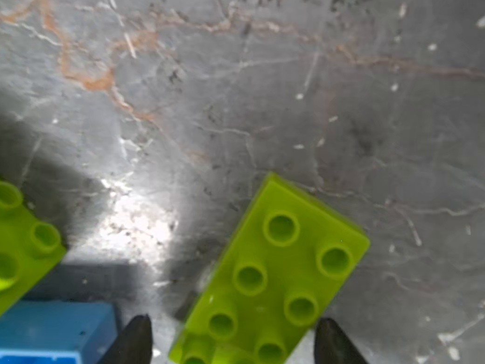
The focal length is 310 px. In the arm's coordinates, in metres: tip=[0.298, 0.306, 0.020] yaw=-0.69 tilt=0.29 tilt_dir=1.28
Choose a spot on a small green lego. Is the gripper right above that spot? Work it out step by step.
Small green lego: at (271, 284)
Spot straight below the gripper: (232, 331)
Offset right in the picture ≈ 0.012 m
Offset up in the picture ≈ 0.017 m
Picture right, in the arm's axes = (cos(yaw), sin(yaw)) = (cos(-0.69), sin(-0.69)) = (0.771, -0.637)
Picture up, in the arm's axes = (-sin(yaw), cos(yaw)) = (0.637, 0.771)
Move = offset right × picture right + offset up × picture up = 0.012 × (0.771, -0.637) + 0.017 × (0.637, 0.771) = (0.020, 0.005) m
Goal = tip + move = (0.298, 0.306) + (0.020, 0.005) = (0.318, 0.311) m
Distance to move = √(0.020² + 0.005²) = 0.021 m
Lined up (within 0.02 m)? 0.021 ≥ 0.02, so no
